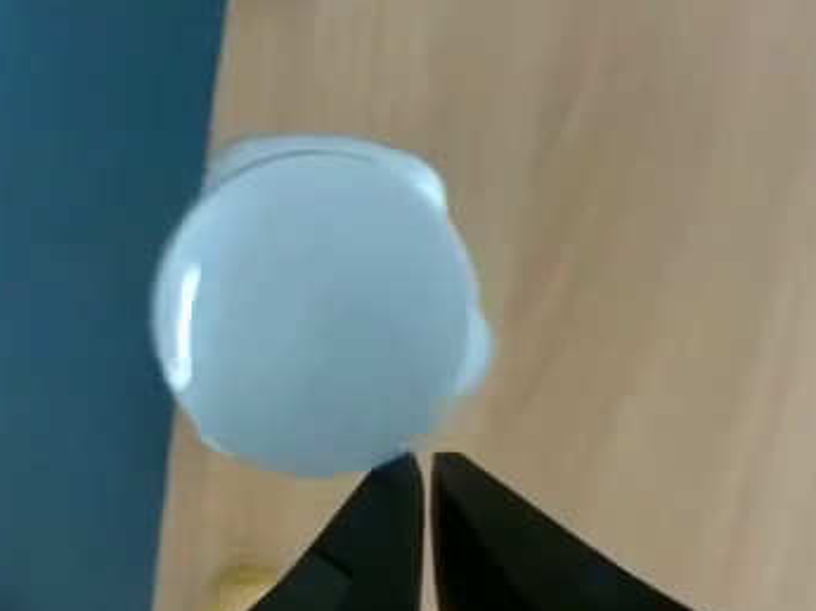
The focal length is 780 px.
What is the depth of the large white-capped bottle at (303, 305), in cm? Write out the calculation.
True span ~ 3.9 cm
Edge pixels: (152, 305), (478, 305)
Span in pixels = 478 - 152 = 326 px
Depth = focal length * true span / span in pixels = 780 * 3.9 / 326 = 9.3 cm
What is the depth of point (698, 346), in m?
0.186
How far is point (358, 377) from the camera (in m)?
0.094
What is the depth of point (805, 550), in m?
0.194
